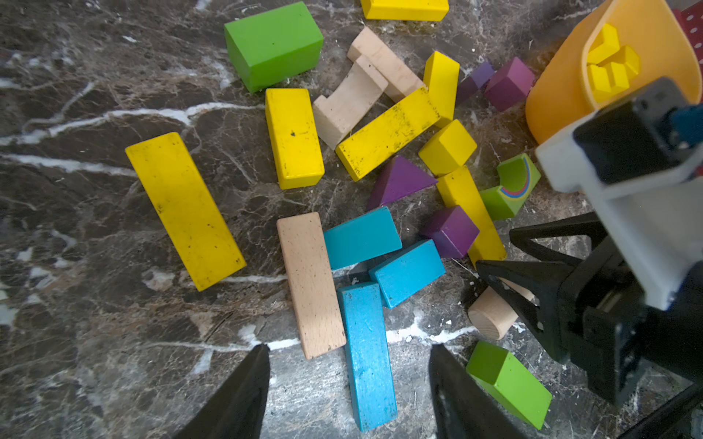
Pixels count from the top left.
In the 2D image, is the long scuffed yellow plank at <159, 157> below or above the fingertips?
The long scuffed yellow plank at <159, 157> appears above the fingertips in the 2D image.
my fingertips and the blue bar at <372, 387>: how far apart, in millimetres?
Around 99 millimetres, I'd say.
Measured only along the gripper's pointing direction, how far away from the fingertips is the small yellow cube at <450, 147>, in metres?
That'd be 0.146 metres.
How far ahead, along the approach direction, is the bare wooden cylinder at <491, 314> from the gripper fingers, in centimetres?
8.3 centimetres forward.
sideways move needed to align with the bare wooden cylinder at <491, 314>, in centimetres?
Estimate: 11.7 centimetres to the right.
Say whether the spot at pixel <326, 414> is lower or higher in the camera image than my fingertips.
In the camera image, the spot at pixel <326, 414> appears lower than the fingertips.
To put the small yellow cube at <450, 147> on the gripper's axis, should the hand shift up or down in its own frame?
Move the gripper up.
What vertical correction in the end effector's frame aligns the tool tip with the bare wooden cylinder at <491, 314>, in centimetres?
Move the gripper 6.8 centimetres down.
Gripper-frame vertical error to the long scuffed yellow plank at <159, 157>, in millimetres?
Go 52 millimetres up.
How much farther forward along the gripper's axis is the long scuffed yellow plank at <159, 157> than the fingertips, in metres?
0.085 metres forward.
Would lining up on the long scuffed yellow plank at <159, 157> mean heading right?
nope
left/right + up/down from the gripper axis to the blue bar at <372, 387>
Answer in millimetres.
The gripper should go 16 millimetres to the right and 88 millimetres down.
